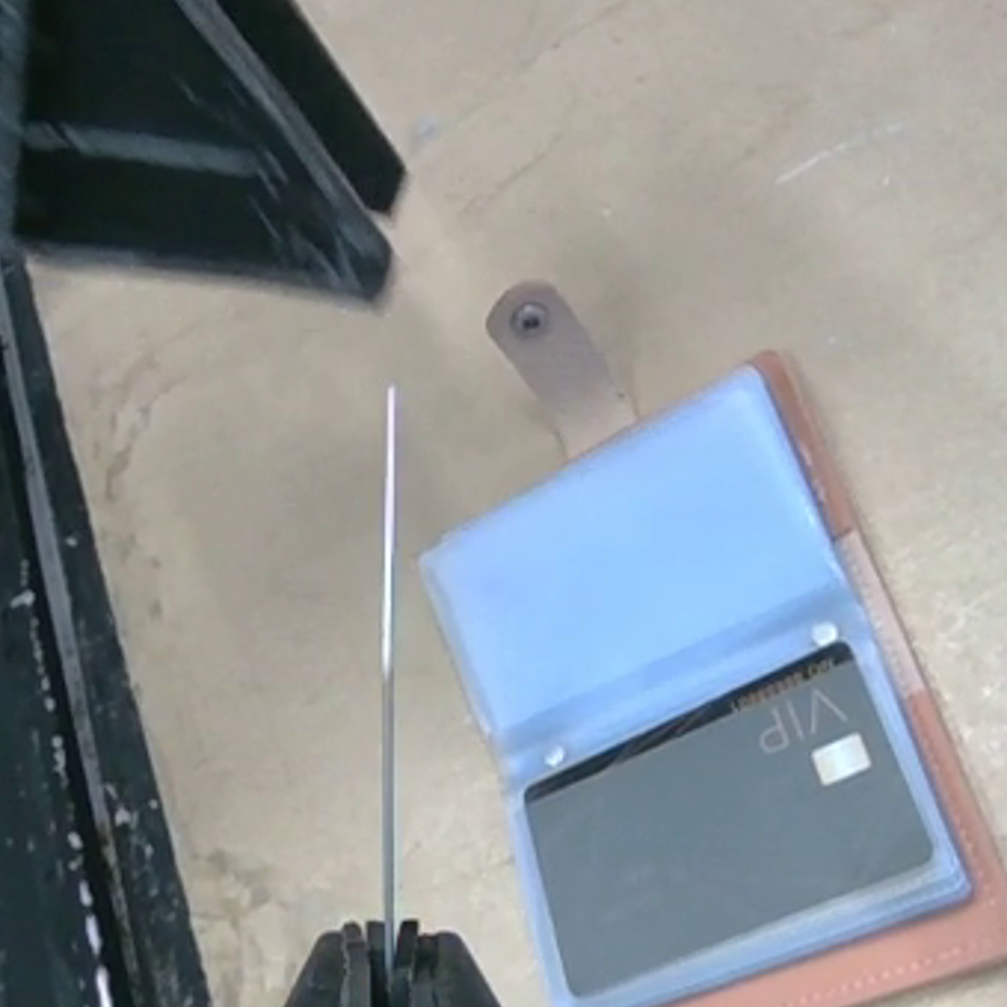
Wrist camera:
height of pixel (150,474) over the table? 0 mm.
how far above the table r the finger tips 153 mm.
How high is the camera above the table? 275 mm.
